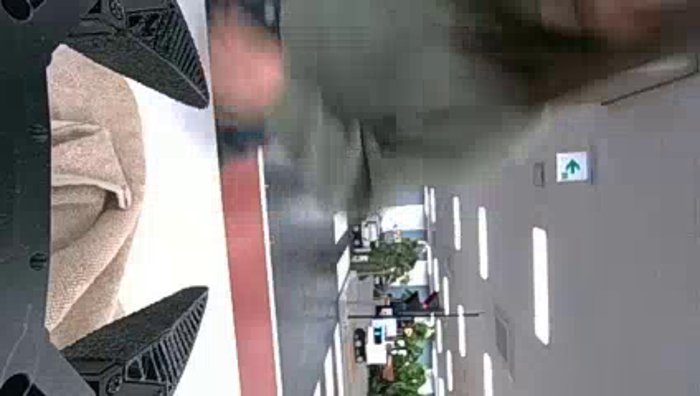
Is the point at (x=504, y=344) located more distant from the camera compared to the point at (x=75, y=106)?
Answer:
Yes.
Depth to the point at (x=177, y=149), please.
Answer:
Approximately 46 centimetres.
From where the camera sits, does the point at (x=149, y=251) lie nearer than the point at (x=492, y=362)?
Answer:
Yes.
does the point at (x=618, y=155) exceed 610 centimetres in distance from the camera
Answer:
No.
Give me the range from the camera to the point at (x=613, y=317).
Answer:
Approximately 268 centimetres.
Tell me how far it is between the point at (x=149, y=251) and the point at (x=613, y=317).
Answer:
Approximately 330 centimetres.
